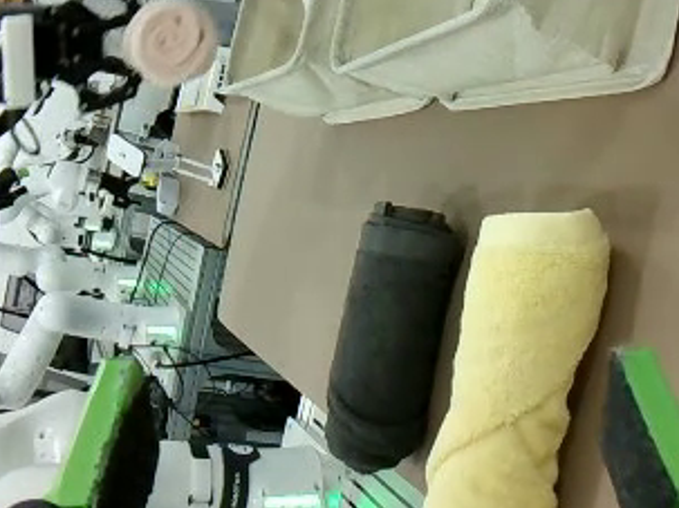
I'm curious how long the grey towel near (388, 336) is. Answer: 21.3 centimetres
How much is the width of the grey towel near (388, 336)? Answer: 8.0 centimetres
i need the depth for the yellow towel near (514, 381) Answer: 44.0 centimetres
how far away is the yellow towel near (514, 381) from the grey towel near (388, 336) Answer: 17.0 centimetres
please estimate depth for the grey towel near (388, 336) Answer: 59.5 centimetres
